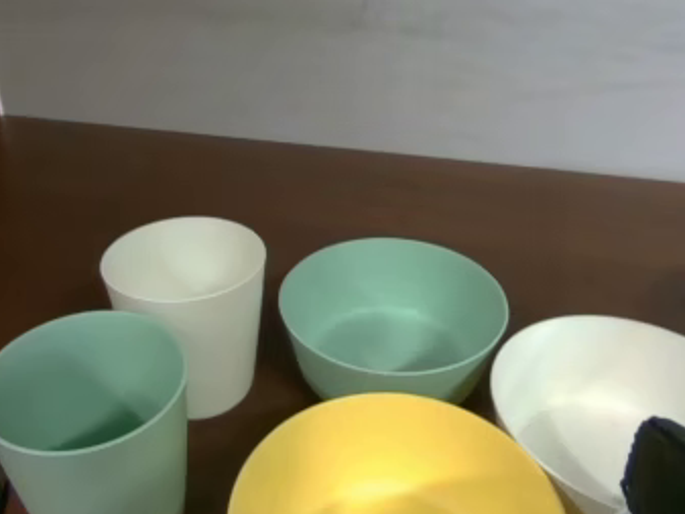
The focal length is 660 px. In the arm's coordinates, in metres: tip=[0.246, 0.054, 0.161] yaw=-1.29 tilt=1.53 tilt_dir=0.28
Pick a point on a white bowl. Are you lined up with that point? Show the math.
White bowl: at (592, 372)
Where the gripper would land if it went straight down: below the picture
Error right in the picture ≈ 0.141 m
Error up in the picture ≈ 0.197 m
Picture right, in the arm's axes = (cos(yaw), sin(yaw)) = (cos(-1.29), sin(-1.29)) = (0.277, -0.961)
Picture up, in the arm's axes = (-sin(yaw), cos(yaw)) = (0.961, 0.277)
Move = error right * picture right + error up * picture up = 0.141 * (0.277, -0.961) + 0.197 * (0.961, 0.277) = (0.228, -0.081) m
New position = tip + move = (0.246, 0.054) + (0.228, -0.081) = (0.474, -0.027) m
Length of the move = sqrt(0.228^2 + (-0.081)^2) = 0.242 m
Lined up (within 0.02 m)? 0.242 >= 0.02, so no
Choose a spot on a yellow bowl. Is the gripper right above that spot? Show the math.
Yellow bowl: at (393, 498)
Where the gripper would land if it went straight down: below the picture
Error right in the picture ≈ 0.031 m
Error up in the picture ≈ 0.127 m
Picture right, in the arm's axes = (cos(yaw), sin(yaw)) = (cos(-1.29), sin(-1.29)) = (0.277, -0.961)
Picture up, in the arm's axes = (-sin(yaw), cos(yaw)) = (0.961, 0.277)
Move = error right * picture right + error up * picture up = 0.031 * (0.277, -0.961) + 0.127 * (0.961, 0.277) = (0.131, 0.005) m
New position = tip + move = (0.246, 0.054) + (0.131, 0.005) = (0.377, 0.059) m
Length of the move = sqrt(0.131^2 + 0.005^2) = 0.131 m
Lined up (within 0.02 m)? 0.131 >= 0.02, so no
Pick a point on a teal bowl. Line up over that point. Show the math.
Teal bowl: at (393, 307)
Where the gripper would land if it went straight down: below the picture
Error right in the picture ≈ 0.044 m
Error up in the picture ≈ 0.267 m
Picture right, in the arm's axes = (cos(yaw), sin(yaw)) = (cos(-1.29), sin(-1.29)) = (0.277, -0.961)
Picture up, in the arm's axes = (-sin(yaw), cos(yaw)) = (0.961, 0.277)
Move = error right * picture right + error up * picture up = 0.044 * (0.277, -0.961) + 0.267 * (0.961, 0.277) = (0.269, 0.032) m
New position = tip + move = (0.246, 0.054) + (0.269, 0.032) = (0.515, 0.086) m
Length of the move = sqrt(0.269^2 + 0.032^2) = 0.271 m
Lined up before the move (within 0.02 m)? 0.271 >= 0.02, so no
